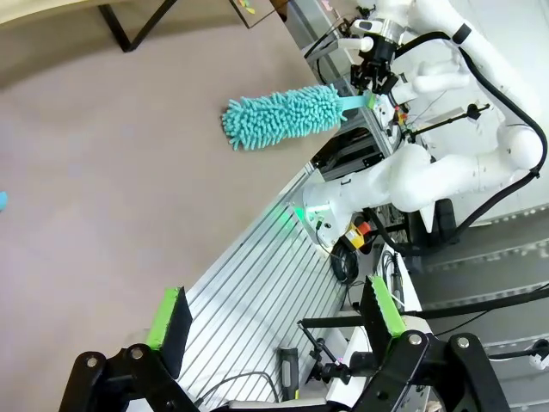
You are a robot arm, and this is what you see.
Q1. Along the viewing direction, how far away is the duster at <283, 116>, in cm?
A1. 61.1

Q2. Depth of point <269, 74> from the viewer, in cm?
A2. 77.4

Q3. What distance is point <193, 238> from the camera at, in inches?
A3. 19.4

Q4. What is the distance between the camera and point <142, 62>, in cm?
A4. 48.5

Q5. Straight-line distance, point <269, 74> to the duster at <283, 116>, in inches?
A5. 9.3

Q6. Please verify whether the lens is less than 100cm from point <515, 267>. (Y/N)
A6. N

